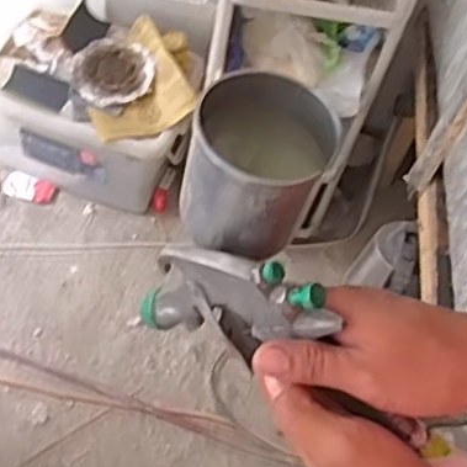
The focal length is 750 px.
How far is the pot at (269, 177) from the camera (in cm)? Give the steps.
Edges: (276, 74), (234, 255)
Real size ≈ 10.5 cm
Size in pixels = √((276 - 234)² + (255 - 74)²) = 186 px
Depth = focal length · real size / size in pixels = 750 · 10.5 / 186 = 42.3 cm
